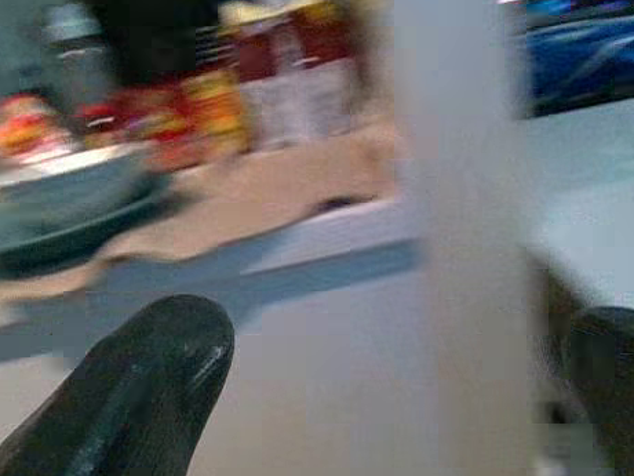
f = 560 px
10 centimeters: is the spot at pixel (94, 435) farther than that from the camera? no
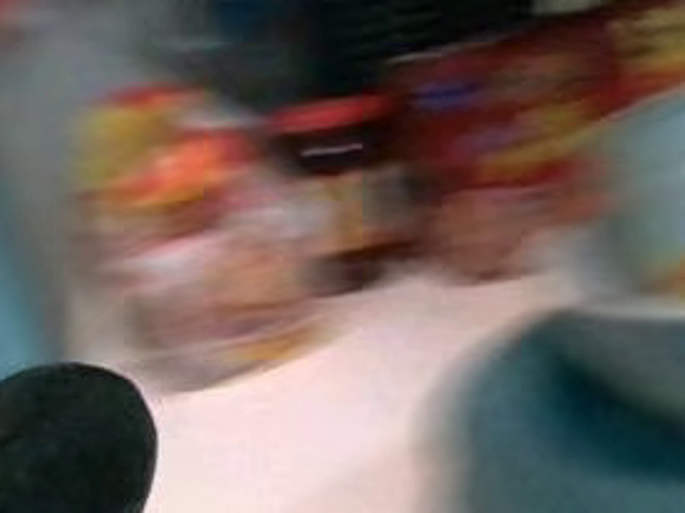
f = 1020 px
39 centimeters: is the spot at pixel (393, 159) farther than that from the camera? yes
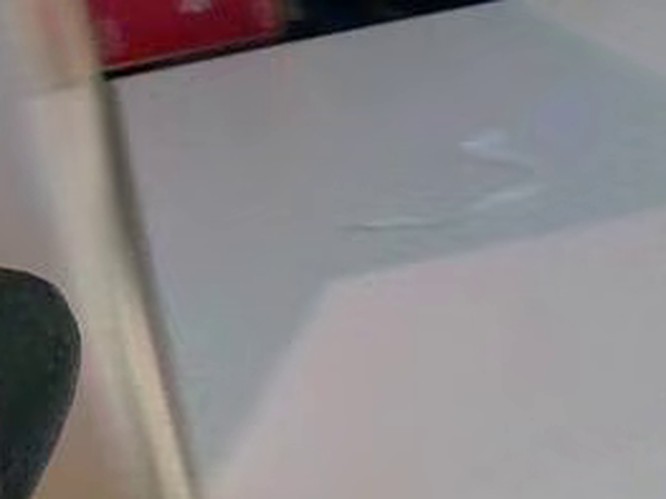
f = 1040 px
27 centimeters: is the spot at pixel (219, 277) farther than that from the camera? yes
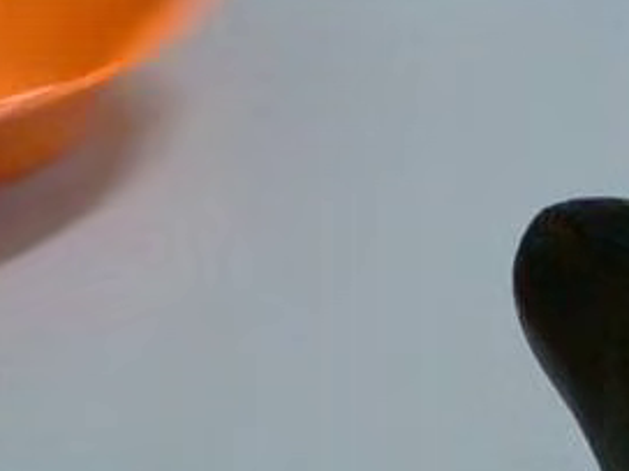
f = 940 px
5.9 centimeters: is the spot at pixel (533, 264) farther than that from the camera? yes
